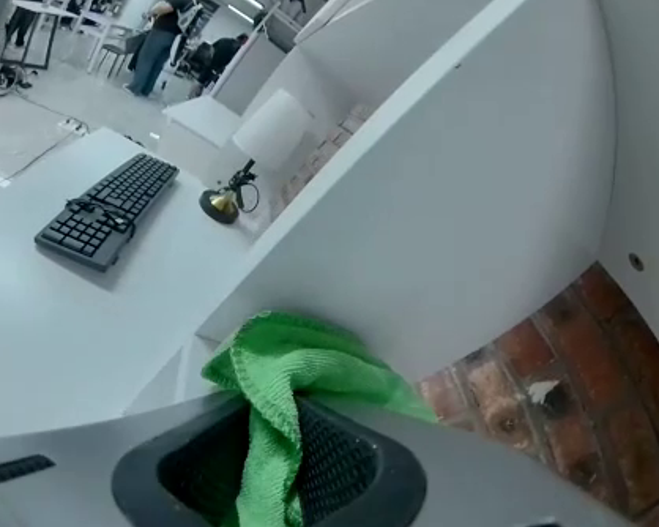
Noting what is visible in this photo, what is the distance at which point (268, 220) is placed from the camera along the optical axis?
761mm

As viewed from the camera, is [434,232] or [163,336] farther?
[163,336]

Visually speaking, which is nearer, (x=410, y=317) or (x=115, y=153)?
(x=410, y=317)

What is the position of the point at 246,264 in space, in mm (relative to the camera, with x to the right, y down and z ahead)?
(-33, 0, 92)

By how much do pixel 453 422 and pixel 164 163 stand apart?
0.823 metres

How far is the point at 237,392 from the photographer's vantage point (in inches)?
3.63

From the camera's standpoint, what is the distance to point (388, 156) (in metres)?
0.070

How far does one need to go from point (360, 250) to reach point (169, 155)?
4.362ft

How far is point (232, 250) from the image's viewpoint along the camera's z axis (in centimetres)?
57.2

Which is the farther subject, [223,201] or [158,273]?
[223,201]

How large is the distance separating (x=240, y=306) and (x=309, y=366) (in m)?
0.041

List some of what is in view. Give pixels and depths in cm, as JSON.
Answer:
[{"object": "green cloth", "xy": [286, 396], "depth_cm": 9.0}]

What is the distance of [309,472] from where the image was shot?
79 mm

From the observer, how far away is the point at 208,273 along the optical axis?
0.459m

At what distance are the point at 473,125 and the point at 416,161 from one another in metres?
0.023

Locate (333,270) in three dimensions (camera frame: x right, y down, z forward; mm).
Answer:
(2, 3, 95)

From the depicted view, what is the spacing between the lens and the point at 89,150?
1.239 feet

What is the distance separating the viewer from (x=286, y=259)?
8.6 centimetres
